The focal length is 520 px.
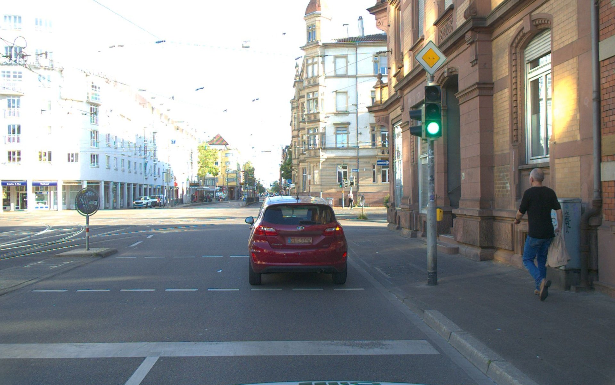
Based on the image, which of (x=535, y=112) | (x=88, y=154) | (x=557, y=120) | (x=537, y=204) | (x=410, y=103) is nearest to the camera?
(x=537, y=204)

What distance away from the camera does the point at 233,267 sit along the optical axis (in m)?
11.0

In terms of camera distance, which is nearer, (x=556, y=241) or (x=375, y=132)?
(x=556, y=241)

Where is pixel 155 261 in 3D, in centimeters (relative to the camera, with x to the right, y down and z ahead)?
(-354, 156, 1169)

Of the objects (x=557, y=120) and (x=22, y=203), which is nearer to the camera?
(x=557, y=120)

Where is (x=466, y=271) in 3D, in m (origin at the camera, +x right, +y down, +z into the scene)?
(2.87, 1.45, 9.61)

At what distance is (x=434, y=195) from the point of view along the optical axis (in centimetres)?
1391

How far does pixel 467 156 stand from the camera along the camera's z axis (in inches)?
456

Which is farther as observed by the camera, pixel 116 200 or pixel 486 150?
pixel 116 200

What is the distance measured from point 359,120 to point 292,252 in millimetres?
51685

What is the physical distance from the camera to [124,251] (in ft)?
44.3

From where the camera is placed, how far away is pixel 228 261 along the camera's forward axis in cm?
1180

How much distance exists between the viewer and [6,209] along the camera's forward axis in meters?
60.5

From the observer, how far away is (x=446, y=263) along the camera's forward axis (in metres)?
10.8

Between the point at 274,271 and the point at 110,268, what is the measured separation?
445cm

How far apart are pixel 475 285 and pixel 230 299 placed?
392cm

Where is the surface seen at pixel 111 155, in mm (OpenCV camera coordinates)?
(-26408, -4202, 67815)

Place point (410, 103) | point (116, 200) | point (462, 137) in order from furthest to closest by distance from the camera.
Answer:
point (116, 200)
point (410, 103)
point (462, 137)

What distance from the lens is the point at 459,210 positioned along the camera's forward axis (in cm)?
1188

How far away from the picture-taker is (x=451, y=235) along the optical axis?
13099 millimetres

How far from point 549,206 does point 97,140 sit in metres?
65.0

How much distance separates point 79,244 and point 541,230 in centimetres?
1308

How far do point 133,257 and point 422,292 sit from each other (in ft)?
24.5
